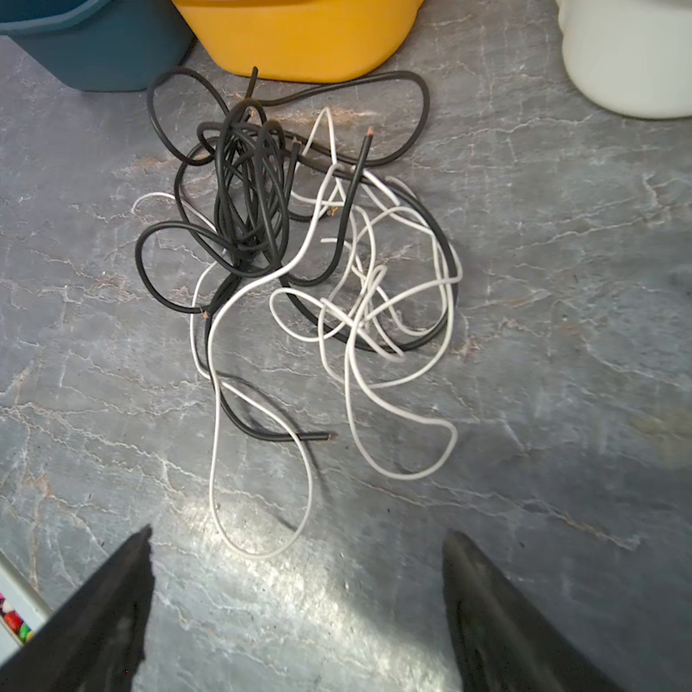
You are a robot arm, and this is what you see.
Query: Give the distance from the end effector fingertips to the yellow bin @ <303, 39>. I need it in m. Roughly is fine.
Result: 0.22
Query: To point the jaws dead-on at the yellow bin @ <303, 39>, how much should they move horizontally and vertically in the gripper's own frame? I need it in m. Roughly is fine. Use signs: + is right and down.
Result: [0.01, -0.12]
